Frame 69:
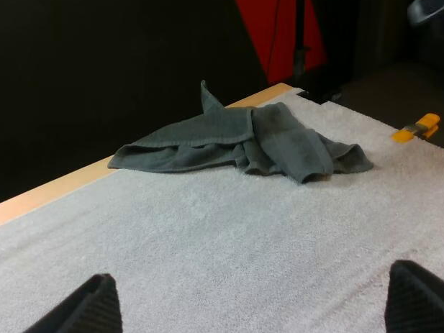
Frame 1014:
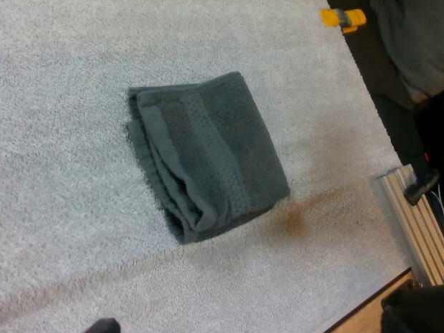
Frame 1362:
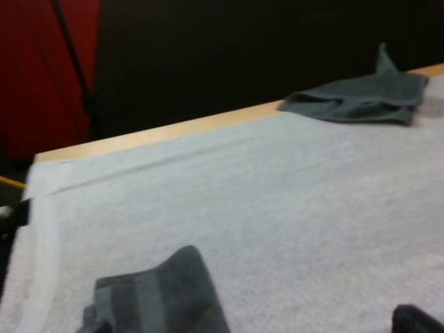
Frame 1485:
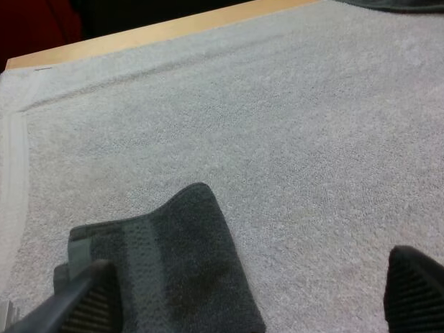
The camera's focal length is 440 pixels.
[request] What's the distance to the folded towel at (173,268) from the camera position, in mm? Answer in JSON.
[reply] {"value_mm": 302}
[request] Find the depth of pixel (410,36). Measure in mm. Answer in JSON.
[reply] {"value_mm": 456}
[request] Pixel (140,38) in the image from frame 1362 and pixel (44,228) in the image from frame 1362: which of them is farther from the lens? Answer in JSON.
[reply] {"value": "pixel (140,38) in the image from frame 1362"}
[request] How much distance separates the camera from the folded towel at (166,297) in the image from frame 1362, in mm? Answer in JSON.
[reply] {"value_mm": 476}
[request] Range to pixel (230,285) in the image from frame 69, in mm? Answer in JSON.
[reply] {"value_mm": 519}
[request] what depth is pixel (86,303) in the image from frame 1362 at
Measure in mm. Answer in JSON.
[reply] {"value_mm": 503}
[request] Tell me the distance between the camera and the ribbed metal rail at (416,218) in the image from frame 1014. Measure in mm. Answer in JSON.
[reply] {"value_mm": 506}
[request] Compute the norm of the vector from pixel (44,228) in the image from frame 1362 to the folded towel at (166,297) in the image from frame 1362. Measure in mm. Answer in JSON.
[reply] {"value_mm": 242}
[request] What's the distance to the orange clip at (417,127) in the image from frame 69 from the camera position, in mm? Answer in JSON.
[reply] {"value_mm": 791}
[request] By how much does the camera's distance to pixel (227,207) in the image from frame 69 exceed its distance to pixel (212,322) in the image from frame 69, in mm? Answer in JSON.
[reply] {"value_mm": 156}
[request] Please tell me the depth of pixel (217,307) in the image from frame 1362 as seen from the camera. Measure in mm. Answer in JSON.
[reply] {"value_mm": 462}
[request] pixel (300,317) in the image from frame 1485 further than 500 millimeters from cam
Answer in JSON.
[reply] {"value": false}
